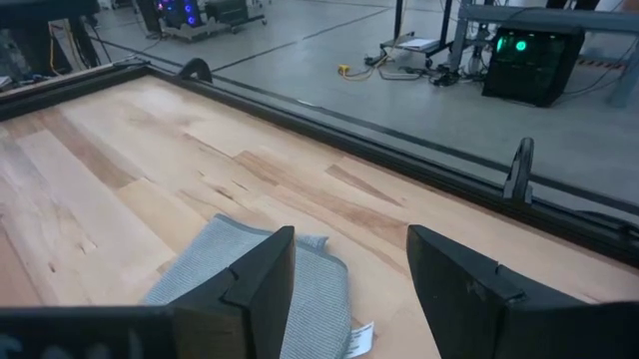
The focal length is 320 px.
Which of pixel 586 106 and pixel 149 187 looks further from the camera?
pixel 586 106

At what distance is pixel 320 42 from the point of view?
3.890 meters

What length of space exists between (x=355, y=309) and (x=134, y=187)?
296 mm

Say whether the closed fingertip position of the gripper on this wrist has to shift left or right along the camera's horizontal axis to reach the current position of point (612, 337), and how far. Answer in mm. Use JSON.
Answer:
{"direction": "right", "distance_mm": 25}

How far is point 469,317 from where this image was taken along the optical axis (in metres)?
0.070

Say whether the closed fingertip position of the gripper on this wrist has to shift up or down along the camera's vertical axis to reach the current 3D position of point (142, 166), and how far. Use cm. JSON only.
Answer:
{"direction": "up", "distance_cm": 3.8}

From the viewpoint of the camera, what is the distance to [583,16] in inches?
78.61

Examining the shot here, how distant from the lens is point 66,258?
30.0cm

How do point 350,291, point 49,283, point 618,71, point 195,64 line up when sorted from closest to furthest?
point 350,291 < point 49,283 < point 195,64 < point 618,71

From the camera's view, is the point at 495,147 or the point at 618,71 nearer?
the point at 495,147

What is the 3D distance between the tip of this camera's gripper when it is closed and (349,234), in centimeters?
19.8

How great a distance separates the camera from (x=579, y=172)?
65.09 inches

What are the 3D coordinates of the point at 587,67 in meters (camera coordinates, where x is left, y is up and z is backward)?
(-2.122, 0.904, -2.556)

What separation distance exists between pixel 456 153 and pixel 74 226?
1.876 metres

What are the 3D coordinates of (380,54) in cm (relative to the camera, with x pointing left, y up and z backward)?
(-60.7, 127.2, -325.2)

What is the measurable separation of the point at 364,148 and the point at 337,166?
0.138 ft

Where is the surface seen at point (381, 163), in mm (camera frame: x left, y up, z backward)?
(-73, 21, -387)

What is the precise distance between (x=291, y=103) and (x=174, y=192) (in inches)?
91.39

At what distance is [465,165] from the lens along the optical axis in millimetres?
1773

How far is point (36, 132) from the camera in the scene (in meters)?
0.518

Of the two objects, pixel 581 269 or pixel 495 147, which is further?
pixel 495 147

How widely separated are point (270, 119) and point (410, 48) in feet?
9.723

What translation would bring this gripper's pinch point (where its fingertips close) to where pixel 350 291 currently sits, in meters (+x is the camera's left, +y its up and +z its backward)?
(-0.013, -0.069, -0.146)

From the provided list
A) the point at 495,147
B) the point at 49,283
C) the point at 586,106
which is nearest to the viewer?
the point at 49,283

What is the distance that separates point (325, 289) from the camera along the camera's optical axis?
24.3 centimetres

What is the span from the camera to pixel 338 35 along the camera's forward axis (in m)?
4.053

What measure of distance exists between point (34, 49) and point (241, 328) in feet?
13.749
